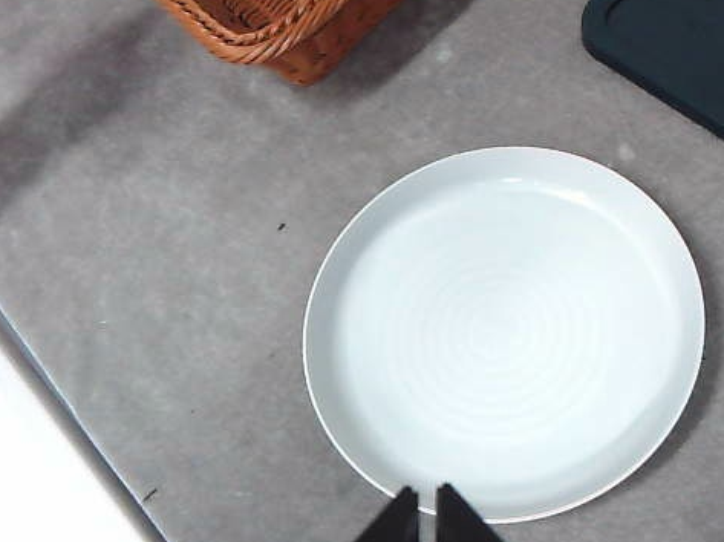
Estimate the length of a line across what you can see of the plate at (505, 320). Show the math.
True size ~ 18.3 cm
Edge pixels: (309, 301), (699, 364)
Size in pixels = sqrt((699 - 309)**2 + (364 - 301)**2) = 395 px
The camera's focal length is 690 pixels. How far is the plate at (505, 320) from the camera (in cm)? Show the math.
Depth = focal length * true size / size in pixels = 690 * 18.3 / 395 = 32.0 cm
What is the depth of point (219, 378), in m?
0.36
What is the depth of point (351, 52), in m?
0.42
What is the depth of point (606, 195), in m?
0.33
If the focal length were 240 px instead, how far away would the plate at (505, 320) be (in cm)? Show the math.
Depth = focal length * true size / size in pixels = 240 * 18.3 / 395 = 11.1 cm
